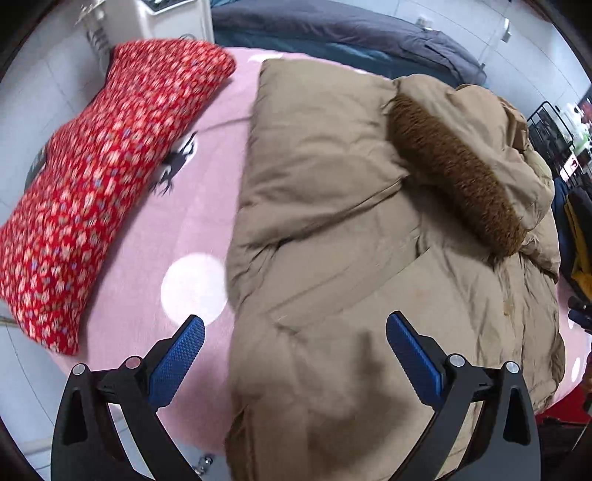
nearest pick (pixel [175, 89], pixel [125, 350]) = pixel [125, 350]
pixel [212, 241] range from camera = 8.5 in
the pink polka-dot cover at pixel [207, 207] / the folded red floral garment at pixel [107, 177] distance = 4.6 in
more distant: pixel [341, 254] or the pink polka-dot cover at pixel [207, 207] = the pink polka-dot cover at pixel [207, 207]
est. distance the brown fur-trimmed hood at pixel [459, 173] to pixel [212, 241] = 9.4 in
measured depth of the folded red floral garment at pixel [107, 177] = 6.1 in
